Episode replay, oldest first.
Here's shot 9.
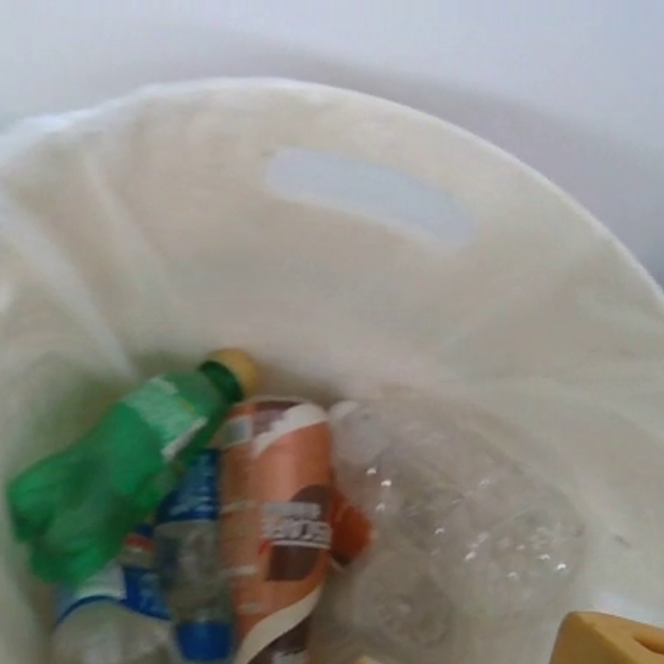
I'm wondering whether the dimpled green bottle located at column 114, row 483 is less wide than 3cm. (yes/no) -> no
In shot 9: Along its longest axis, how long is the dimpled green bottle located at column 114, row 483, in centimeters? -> 14.9cm
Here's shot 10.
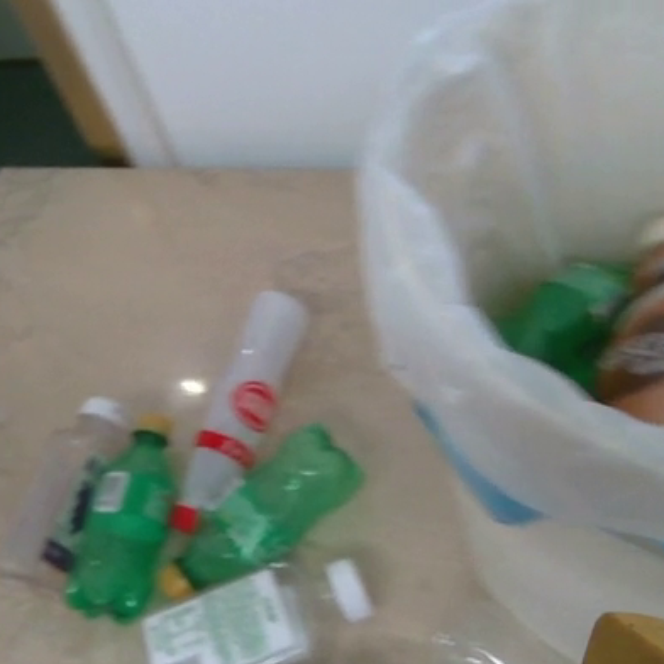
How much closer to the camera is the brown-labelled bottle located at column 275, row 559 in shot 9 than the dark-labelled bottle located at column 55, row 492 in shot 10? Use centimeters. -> 18.0cm
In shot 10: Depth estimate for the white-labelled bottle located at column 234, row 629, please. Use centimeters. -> 42.5cm
